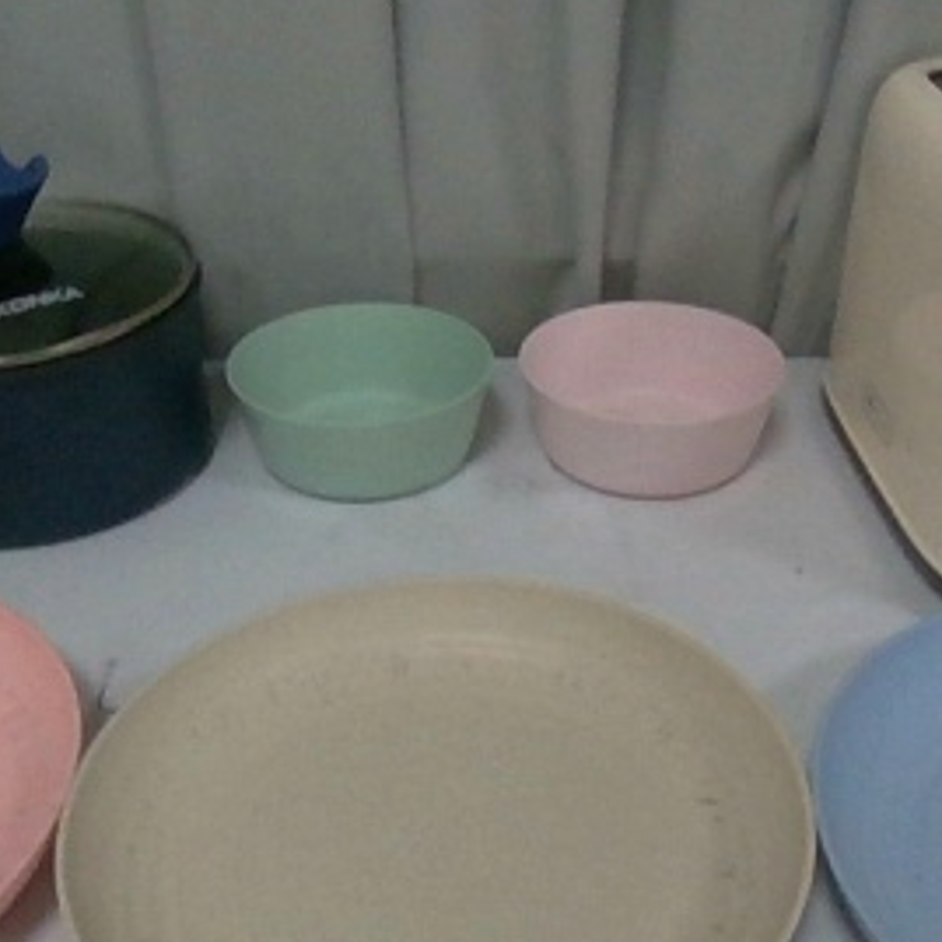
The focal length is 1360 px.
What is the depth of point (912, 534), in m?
0.55
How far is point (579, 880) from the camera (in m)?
0.41
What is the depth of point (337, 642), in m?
0.50
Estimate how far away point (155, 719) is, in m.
0.45
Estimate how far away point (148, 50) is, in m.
0.59
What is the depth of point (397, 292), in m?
0.68
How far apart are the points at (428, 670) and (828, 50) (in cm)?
33.5
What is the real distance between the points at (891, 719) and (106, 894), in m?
0.27
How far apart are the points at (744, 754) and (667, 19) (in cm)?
33.5
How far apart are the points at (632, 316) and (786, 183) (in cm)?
9.5
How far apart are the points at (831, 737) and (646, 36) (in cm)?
33.3
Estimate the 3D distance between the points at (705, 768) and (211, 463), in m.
0.29
